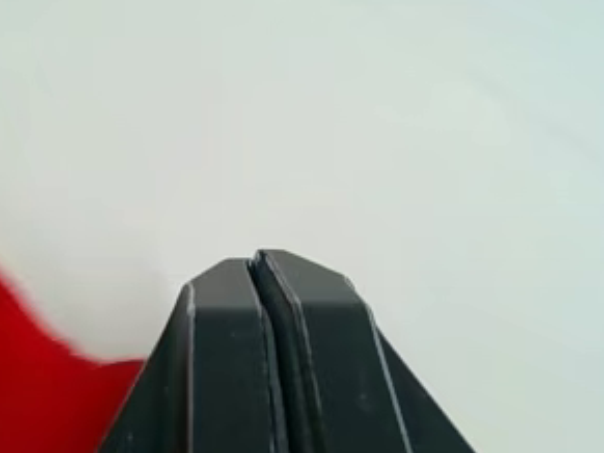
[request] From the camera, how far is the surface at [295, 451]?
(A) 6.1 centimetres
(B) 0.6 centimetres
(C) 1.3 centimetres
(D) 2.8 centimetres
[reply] A
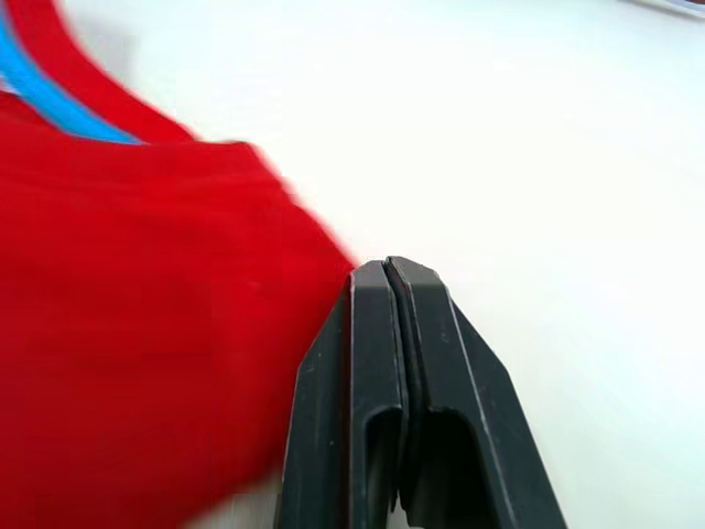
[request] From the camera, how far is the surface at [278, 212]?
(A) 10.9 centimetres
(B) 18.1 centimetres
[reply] A
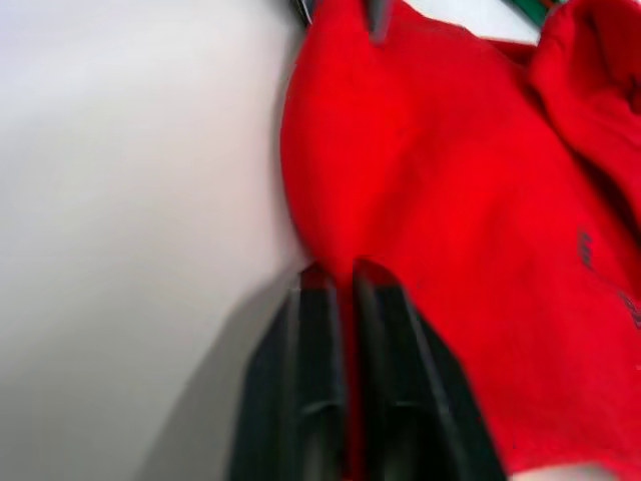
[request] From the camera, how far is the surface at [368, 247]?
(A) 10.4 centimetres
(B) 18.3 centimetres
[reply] A
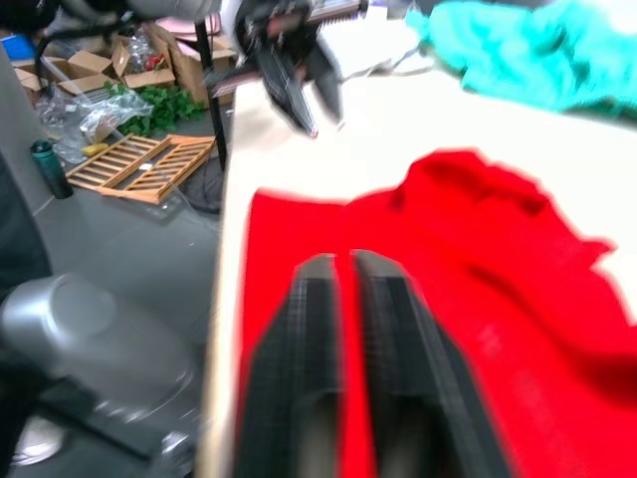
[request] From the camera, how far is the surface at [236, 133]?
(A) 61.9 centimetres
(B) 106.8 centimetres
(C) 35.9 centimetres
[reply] C
